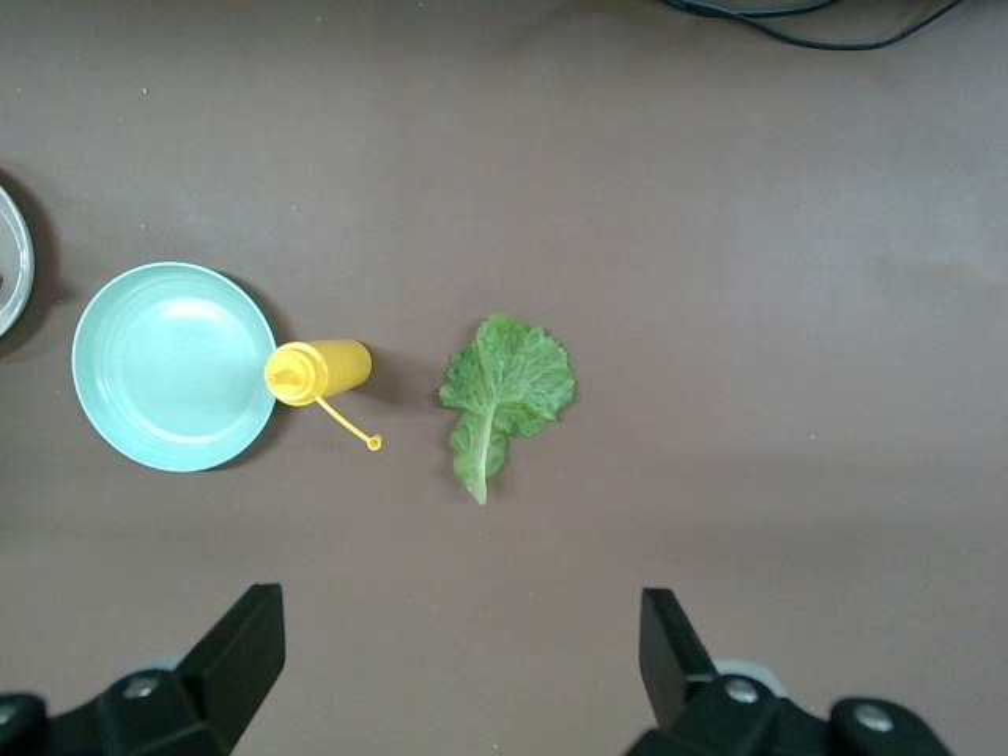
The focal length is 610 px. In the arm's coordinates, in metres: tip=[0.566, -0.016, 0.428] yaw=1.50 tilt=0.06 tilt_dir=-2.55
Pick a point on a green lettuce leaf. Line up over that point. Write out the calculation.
Green lettuce leaf: pixel (509, 381)
Where the gripper would land: (507, 412)
Gap right in the picture ≈ 0.002 m
Gap up in the picture ≈ 0.028 m
Picture right, in the arm's axes = (cos(yaw), sin(yaw)) = (cos(1.50), sin(1.50)) = (0.071, 0.997)
Picture up, in the arm's axes = (-sin(yaw), cos(yaw)) = (-0.997, 0.071)
Move = gap right * picture right + gap up * picture up = 0.002 * (0.071, 0.997) + 0.028 * (-0.997, 0.071) = (-0.028, 0.004) m
Target = tip + move = (0.566, -0.016) + (-0.028, 0.004) = (0.538, -0.012) m
Length of the move = sqrt((-0.028)^2 + 0.004^2) = 0.028 m
Lined up before moving (within 0.02 m)? 0.028 >= 0.02, so no
